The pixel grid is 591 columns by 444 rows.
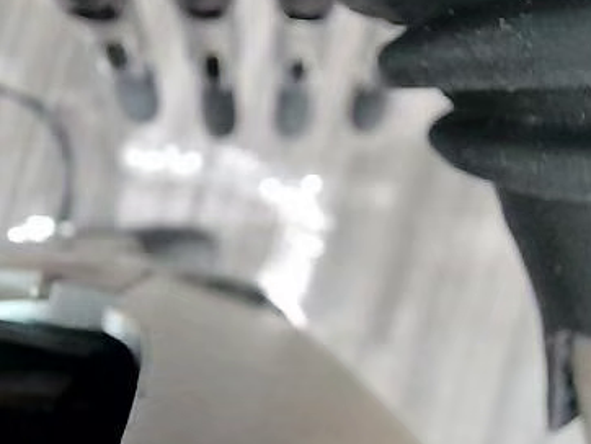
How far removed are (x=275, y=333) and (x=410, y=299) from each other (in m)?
0.583

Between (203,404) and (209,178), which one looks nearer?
(203,404)

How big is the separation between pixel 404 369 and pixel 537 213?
60.8 cm

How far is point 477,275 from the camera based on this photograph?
66.4cm

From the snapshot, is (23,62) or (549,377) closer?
(549,377)

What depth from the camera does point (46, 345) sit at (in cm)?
6.9

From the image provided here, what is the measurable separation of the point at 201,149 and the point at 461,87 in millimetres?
522

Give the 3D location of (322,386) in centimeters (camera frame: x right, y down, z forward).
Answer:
(0.4, 2.7, 8.3)

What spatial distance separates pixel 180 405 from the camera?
0.210 ft

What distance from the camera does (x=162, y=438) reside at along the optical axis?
5.9 cm

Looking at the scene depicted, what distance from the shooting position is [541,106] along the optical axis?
6.9 centimetres

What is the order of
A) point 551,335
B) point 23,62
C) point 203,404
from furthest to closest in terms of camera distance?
point 23,62
point 551,335
point 203,404

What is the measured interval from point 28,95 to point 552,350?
0.578 metres

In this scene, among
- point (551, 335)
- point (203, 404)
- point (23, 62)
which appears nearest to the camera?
point (203, 404)

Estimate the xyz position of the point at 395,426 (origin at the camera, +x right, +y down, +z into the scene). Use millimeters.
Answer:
(21, 45, 111)

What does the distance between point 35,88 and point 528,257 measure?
0.573 meters

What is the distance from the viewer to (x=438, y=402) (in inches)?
25.90

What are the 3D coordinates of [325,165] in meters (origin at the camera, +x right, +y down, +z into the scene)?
(0.035, -0.068, 0.609)

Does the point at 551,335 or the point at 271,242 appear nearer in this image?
the point at 551,335

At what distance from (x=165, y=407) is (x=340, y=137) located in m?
0.568

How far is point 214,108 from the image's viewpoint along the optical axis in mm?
182

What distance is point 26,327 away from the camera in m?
0.070

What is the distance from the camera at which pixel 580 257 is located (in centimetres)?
7.4
